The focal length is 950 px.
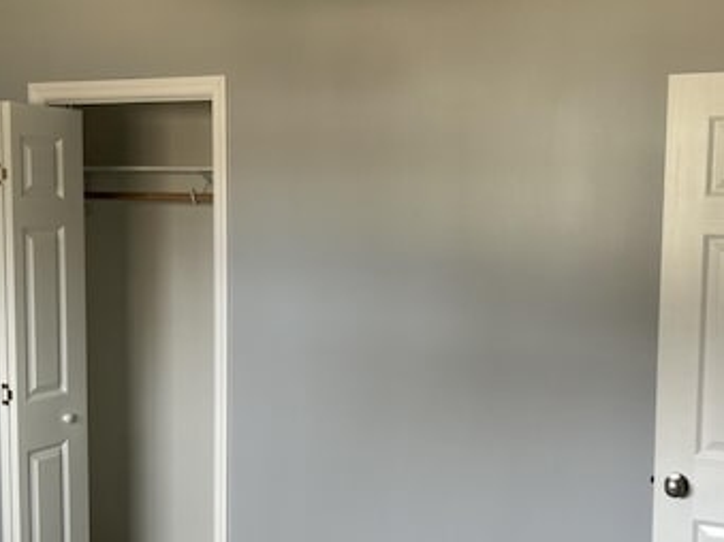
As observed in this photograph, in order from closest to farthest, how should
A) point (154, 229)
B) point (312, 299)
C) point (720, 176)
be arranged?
1. point (720, 176)
2. point (312, 299)
3. point (154, 229)

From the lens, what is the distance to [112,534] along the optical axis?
4.58 m

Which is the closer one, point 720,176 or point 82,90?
point 720,176

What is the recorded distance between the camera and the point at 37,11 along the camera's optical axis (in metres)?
3.67

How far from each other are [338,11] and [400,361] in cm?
117

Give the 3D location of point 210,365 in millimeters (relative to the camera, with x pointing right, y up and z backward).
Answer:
(-675, -427, -4257)

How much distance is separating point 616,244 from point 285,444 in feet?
4.38

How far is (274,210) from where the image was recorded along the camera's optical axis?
327cm

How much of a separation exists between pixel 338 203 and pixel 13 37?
153 cm

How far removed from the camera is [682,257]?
2551 millimetres

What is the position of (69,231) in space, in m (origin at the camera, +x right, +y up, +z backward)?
(-1.11, 0.15, -3.67)

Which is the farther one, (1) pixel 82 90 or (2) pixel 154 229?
(2) pixel 154 229

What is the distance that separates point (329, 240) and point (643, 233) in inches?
40.6

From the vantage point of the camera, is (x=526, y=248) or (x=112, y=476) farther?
(x=112, y=476)

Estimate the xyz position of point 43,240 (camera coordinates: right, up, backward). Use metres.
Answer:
(-1.17, 0.11, -3.55)

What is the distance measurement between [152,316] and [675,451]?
102 inches

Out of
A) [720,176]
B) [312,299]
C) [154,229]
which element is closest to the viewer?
[720,176]

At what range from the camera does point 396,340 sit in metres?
3.09

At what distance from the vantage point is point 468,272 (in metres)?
2.97

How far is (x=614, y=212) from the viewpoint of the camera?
9.10 ft

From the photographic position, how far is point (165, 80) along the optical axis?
3435mm

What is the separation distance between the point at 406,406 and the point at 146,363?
1765 millimetres

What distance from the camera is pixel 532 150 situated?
2.87 meters
